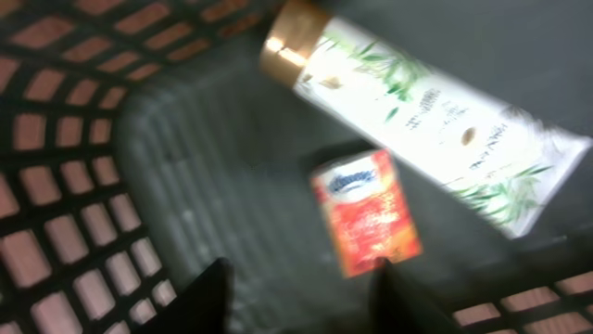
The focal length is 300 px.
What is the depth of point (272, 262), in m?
0.23
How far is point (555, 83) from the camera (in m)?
0.20
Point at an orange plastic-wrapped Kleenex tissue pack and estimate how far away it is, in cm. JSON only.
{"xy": [357, 186], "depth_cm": 19.5}
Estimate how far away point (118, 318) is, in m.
0.18
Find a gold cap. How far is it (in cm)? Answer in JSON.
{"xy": [301, 19], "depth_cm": 16.6}
